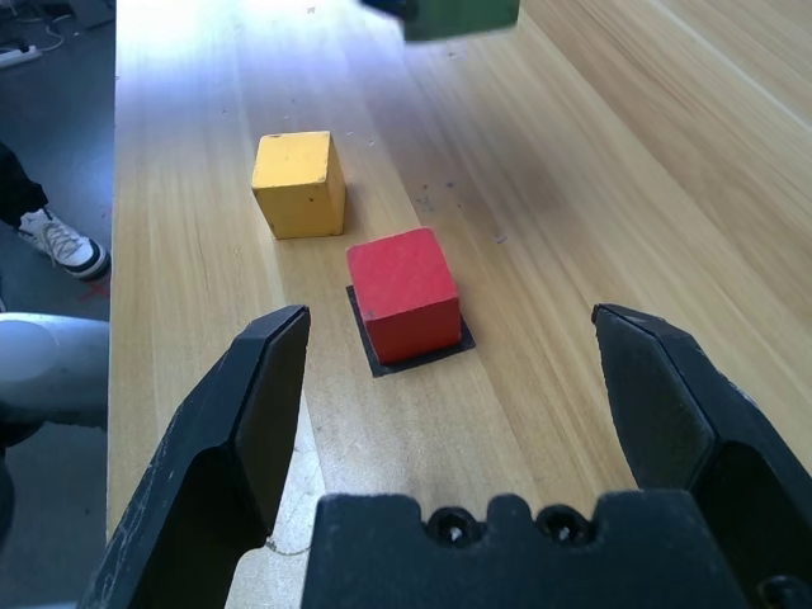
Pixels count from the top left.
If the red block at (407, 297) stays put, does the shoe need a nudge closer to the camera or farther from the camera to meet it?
Closer.
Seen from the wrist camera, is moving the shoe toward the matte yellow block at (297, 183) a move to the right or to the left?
Right.
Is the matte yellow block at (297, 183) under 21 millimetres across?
No.
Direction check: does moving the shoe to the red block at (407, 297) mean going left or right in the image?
Right.
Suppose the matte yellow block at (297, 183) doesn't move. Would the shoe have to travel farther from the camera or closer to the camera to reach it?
Closer.
